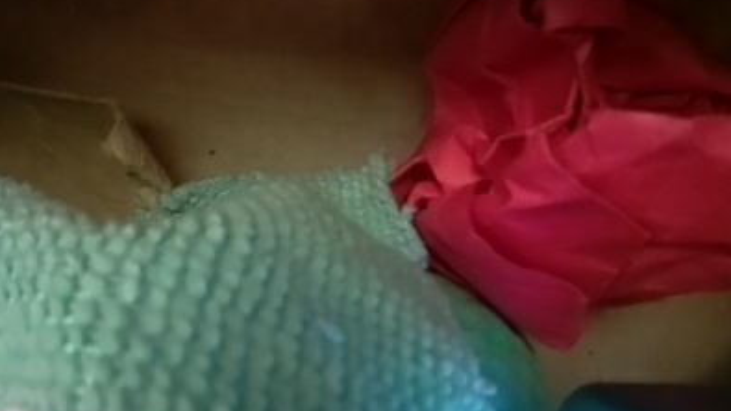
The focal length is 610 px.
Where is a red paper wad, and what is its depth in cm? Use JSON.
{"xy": [596, 167], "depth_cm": 6.0}
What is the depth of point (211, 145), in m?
0.106
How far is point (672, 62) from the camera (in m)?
0.070
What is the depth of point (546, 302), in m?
0.069
